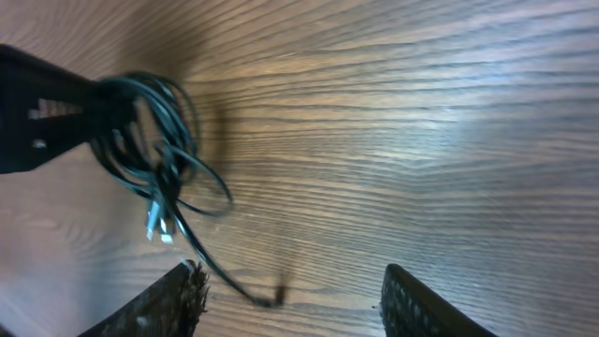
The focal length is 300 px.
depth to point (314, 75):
20 centimeters
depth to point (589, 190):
14 centimeters
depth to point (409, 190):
18 centimeters
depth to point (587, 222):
14 centimeters
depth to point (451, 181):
17 centimeters
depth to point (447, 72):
16 centimeters
